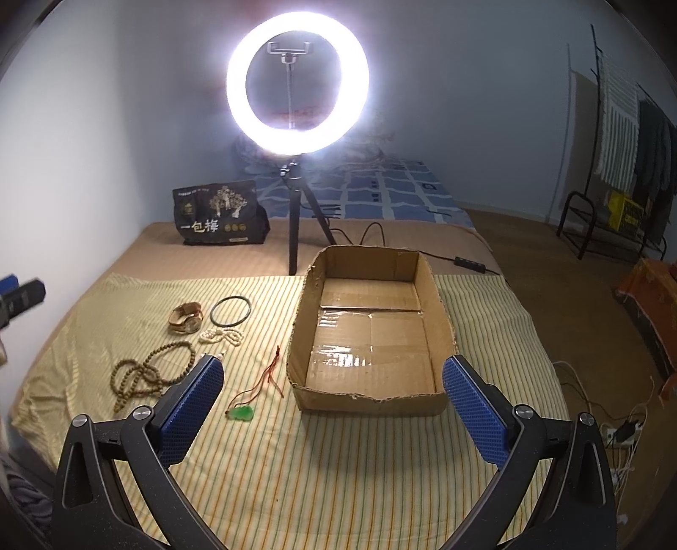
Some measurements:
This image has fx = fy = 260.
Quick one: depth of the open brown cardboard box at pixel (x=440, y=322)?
Its depth is about 301mm.
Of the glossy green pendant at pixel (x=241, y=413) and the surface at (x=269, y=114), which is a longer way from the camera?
Probably the surface at (x=269, y=114).
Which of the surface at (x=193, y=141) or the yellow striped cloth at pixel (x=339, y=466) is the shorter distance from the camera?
The yellow striped cloth at pixel (x=339, y=466), it seems.
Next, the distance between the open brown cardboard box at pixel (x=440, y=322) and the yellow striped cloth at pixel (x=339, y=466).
Somewhere around 204mm.
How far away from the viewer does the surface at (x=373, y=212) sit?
734mm, roughly.
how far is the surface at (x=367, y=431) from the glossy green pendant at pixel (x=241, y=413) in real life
Looks like 141mm.
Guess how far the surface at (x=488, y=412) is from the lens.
That's 65mm.
